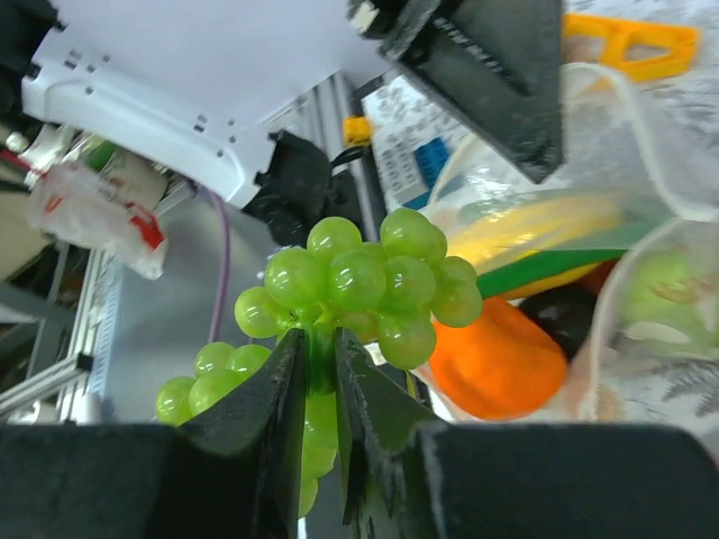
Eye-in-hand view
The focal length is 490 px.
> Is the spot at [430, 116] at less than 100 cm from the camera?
Yes.
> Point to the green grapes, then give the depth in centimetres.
[360, 281], 14.8 cm
